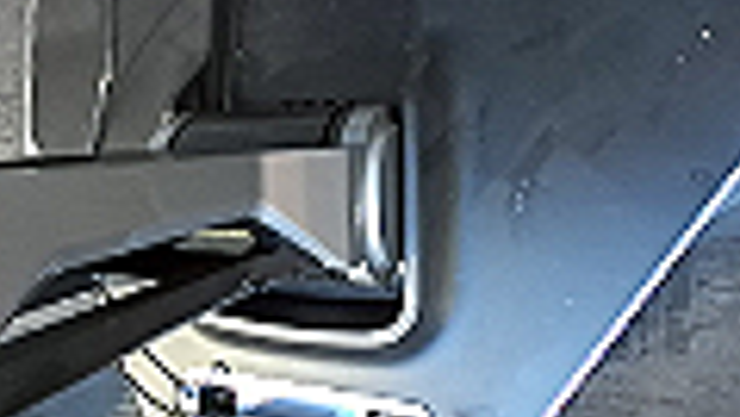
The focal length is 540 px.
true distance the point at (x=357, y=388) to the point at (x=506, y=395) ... 0.12 m.
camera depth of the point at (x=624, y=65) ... 0.38 m.
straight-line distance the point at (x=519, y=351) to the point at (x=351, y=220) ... 0.17 m.
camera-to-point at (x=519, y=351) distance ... 0.41 m.
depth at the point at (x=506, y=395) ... 0.41 m.
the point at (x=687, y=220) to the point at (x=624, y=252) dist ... 0.04 m.
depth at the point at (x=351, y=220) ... 0.34 m.
